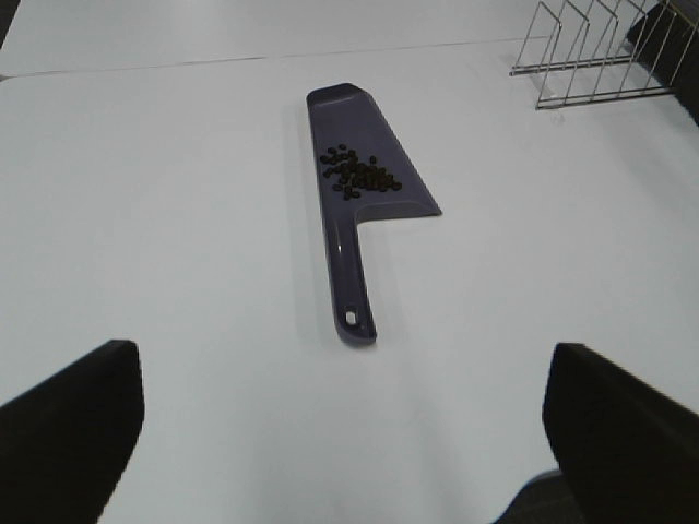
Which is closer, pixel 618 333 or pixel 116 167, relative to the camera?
pixel 618 333

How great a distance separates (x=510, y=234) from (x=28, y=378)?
405 mm

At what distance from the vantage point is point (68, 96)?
621 millimetres

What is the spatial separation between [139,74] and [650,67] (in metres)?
0.637

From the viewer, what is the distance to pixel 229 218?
0.497 meters

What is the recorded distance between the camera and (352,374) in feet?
1.289

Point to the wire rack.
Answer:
(595, 56)

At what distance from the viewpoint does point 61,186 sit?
0.520 metres

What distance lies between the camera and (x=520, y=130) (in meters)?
0.605

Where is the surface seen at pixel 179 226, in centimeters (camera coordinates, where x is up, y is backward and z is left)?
(1.1, -48.9, 15.2)

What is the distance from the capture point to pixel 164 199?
512mm

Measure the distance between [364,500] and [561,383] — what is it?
26.1 centimetres

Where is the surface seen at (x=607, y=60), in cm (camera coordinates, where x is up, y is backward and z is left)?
(23.1, -70.6, -33.7)

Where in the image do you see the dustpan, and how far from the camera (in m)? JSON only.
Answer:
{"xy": [351, 284], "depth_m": 0.442}

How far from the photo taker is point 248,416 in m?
0.371

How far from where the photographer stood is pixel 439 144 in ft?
1.915

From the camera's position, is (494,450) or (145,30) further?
(145,30)

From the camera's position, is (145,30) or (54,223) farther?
(145,30)

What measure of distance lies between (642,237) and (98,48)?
664 millimetres
